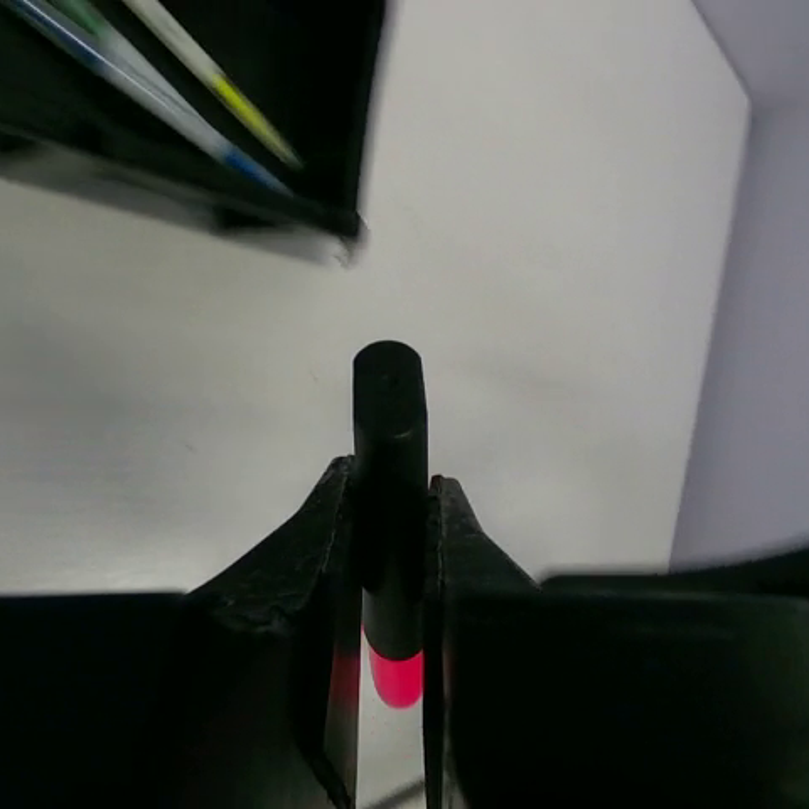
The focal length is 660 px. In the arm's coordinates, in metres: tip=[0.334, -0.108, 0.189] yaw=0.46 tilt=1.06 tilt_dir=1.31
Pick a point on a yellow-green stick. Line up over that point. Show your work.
Yellow-green stick: at (216, 81)
Where the gripper would land: (76, 403)
Error right in the picture ≈ 0.061 m
Error up in the picture ≈ 0.132 m
Picture right, in the arm's axes = (cos(yaw), sin(yaw)) = (cos(0.46), sin(0.46)) = (0.896, 0.444)
Picture up, in the arm's axes = (-sin(yaw), cos(yaw)) = (-0.444, 0.896)
Move = error right × picture right + error up × picture up = 0.061 × (0.896, 0.444) + 0.132 × (-0.444, 0.896) = (-0.004, 0.145) m
Target = tip + move = (0.334, -0.108) + (-0.004, 0.145) = (0.330, 0.037) m
Length of the move = √((-0.004)² + 0.145²) = 0.145 m
Lined up to begin with (within 0.02 m)? 0.145 ≥ 0.02, so no
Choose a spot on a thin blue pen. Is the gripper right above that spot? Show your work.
Thin blue pen: at (140, 81)
Where the gripper would land: (76, 403)
Error right in the picture ≈ 0.027 m
Error up in the picture ≈ 0.124 m
Picture right, in the arm's axes = (cos(yaw), sin(yaw)) = (cos(0.46), sin(0.46)) = (0.896, 0.444)
Picture up, in the arm's axes = (-sin(yaw), cos(yaw)) = (-0.444, 0.896)
Move = error right × picture right + error up × picture up = 0.027 × (0.896, 0.444) + 0.124 × (-0.444, 0.896) = (-0.031, 0.123) m
Target = tip + move = (0.334, -0.108) + (-0.031, 0.123) = (0.303, 0.015) m
Length of the move = √((-0.031)² + 0.123²) = 0.127 m
Lined up (within 0.02 m)? 0.127 ≥ 0.02, so no
